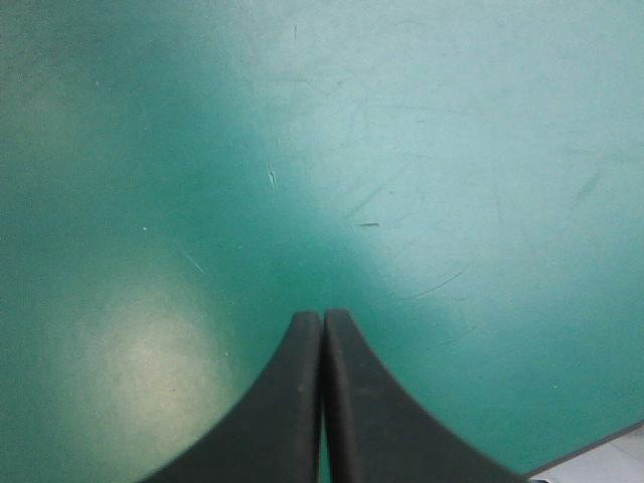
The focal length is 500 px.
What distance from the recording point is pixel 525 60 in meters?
0.230

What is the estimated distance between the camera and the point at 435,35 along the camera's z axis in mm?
234

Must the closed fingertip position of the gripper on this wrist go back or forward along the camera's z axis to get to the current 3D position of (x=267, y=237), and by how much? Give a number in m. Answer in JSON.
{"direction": "forward", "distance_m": 0.112}

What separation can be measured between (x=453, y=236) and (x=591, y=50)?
0.346 ft

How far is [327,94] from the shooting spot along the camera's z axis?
23.5 centimetres

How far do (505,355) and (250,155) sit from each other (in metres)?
0.147

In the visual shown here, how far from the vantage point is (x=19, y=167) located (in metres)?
0.242

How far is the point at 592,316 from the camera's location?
8.68 inches

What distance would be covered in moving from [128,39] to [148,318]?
134 millimetres

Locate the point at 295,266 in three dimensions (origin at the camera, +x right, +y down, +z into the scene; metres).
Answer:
(-0.010, 0.023, 0.231)

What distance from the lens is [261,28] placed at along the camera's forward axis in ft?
0.785

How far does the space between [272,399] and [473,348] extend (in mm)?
166

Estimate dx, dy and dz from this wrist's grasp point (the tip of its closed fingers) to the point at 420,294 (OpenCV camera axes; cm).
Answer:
(4.5, 0.4, 10.6)

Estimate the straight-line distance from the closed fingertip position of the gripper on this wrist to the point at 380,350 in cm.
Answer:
11.3

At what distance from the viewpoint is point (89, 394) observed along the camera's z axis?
0.232 meters

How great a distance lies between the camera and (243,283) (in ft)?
0.760

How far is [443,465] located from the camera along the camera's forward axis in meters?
0.061

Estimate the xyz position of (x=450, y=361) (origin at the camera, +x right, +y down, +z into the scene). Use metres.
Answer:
(0.059, 0.065, 0.223)

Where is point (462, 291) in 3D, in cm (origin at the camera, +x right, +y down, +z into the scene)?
(6.5, 3.4, 22.5)

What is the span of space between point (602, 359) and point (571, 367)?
1.4cm

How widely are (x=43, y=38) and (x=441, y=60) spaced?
0.631ft

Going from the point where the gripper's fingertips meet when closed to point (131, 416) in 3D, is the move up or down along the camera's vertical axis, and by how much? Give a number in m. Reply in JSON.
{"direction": "down", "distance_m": 0.060}
